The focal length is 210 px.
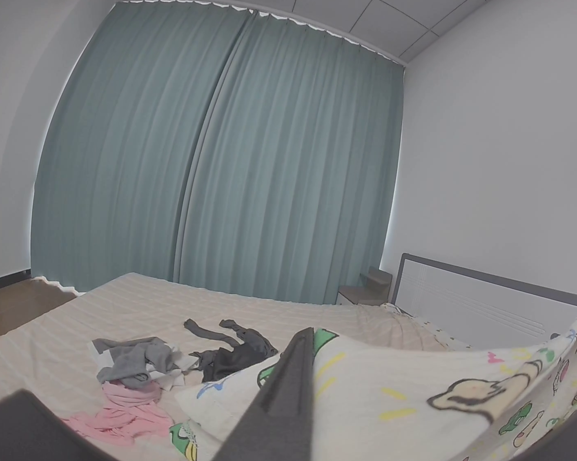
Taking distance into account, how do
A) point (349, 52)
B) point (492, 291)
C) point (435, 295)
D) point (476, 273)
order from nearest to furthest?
point (492, 291), point (476, 273), point (435, 295), point (349, 52)

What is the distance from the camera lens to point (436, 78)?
1.280 meters

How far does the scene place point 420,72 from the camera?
4.856 feet

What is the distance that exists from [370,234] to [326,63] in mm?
1662

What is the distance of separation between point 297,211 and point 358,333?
994mm

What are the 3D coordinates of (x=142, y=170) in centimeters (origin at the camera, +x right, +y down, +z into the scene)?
(-113.2, -44.4, 143.2)

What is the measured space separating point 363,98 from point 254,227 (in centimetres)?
153.6

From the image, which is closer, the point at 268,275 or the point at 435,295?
the point at 435,295

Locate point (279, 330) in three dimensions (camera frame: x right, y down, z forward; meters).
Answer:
(-0.050, 0.492, 0.993)

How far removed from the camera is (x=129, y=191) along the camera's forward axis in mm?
1432

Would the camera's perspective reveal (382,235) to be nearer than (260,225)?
No

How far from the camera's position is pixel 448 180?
114.7 cm

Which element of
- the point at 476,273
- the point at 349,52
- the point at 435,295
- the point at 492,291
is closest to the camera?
the point at 492,291

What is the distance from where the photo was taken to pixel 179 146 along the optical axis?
1.460 m

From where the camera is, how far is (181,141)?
1.458 metres

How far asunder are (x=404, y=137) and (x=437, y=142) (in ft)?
1.604

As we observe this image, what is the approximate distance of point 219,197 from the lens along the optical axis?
1.553 m

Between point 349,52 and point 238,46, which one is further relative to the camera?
point 349,52

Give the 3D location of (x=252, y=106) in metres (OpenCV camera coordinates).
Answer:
(-0.307, -0.987, 1.537)

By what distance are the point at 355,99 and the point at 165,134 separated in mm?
1650

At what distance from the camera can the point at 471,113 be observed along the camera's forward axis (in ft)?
3.101

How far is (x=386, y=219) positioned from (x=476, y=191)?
922 mm

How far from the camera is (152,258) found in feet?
4.920
